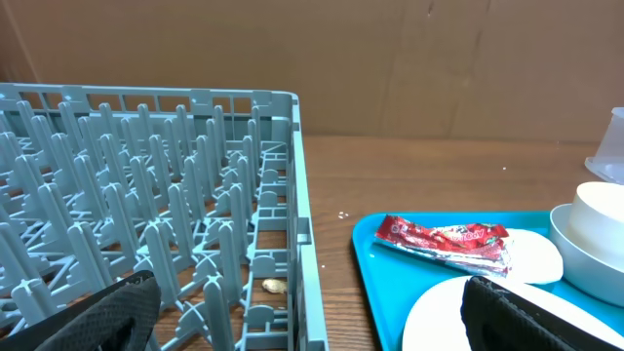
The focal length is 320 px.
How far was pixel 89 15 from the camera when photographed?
0.497 m

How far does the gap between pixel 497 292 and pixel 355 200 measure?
13.82 inches

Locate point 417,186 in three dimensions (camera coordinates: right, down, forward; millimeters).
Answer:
(156, 15, 470)

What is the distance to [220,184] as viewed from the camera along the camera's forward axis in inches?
17.30

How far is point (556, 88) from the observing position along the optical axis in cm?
60.0

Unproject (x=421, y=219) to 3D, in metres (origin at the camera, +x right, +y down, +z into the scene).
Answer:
(0.130, 0.052, 0.378)

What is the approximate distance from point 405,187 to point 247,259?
0.262 meters

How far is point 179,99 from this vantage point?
512mm

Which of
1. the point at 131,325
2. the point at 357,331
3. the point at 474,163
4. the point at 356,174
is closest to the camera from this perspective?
the point at 131,325

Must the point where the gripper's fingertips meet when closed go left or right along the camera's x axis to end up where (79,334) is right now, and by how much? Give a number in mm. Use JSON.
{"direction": "left", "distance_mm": 47}

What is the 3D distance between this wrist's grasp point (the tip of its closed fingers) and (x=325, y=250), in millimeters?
254

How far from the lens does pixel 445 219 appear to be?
0.379m

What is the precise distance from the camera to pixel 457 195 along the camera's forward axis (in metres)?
0.455

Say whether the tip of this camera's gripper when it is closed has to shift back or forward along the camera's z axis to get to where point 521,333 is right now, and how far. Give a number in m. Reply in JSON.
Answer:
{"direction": "back", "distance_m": 0.025}

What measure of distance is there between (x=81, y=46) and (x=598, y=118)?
0.981 meters

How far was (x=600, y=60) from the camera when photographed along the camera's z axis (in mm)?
576

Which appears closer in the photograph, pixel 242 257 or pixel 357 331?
pixel 357 331

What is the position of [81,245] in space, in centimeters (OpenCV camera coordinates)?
(-15.4, 4.6, 20.9)

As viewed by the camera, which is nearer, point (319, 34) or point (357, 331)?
point (357, 331)

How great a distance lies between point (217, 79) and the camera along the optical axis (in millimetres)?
556

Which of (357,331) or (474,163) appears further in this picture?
(474,163)

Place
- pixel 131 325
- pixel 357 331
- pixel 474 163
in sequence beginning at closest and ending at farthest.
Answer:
1. pixel 131 325
2. pixel 357 331
3. pixel 474 163

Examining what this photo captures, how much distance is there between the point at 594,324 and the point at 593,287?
0.059 metres

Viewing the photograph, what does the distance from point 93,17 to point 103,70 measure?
8.4cm

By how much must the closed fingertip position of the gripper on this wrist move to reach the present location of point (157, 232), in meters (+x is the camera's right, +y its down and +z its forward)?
(-0.110, 0.006, 0.129)

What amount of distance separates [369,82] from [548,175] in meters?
0.341

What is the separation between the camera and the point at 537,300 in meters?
0.269
